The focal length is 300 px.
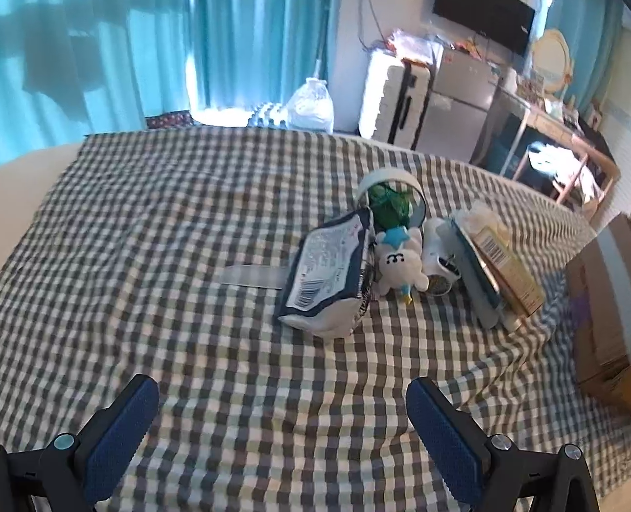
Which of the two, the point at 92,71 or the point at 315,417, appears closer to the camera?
the point at 315,417

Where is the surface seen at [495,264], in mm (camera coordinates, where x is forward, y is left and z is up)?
(273, -188, -3)

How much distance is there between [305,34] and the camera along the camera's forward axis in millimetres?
1532

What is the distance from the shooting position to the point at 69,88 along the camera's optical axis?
24.14 inches

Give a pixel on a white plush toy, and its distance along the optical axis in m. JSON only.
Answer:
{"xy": [401, 263], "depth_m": 0.281}

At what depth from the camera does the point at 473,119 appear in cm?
147.5

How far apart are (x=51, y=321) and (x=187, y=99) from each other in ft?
6.319

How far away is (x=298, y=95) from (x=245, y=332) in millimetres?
1450

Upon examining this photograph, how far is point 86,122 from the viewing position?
2.403 feet

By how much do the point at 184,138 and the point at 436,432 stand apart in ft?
1.546

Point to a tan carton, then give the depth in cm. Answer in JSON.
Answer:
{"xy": [509, 266], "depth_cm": 26.6}

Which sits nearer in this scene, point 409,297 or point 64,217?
point 409,297

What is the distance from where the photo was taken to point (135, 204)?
0.332m

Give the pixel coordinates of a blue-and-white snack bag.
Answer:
(326, 271)

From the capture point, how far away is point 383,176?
30.5 centimetres

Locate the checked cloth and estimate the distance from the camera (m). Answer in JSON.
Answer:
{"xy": [176, 271], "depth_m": 0.280}

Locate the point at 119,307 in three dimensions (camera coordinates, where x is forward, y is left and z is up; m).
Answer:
(0.240, 0.186, -0.045)

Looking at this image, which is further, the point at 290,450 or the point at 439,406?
the point at 290,450

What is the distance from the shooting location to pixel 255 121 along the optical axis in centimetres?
149.7

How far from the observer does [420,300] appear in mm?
296

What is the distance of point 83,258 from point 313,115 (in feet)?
4.466
